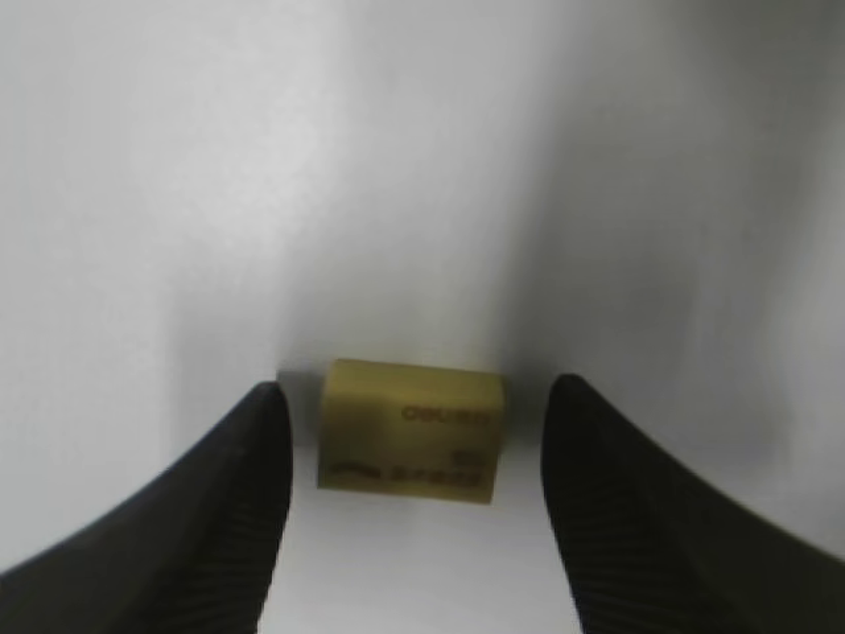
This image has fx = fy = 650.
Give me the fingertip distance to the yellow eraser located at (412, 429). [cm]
It measures 1.3 cm.
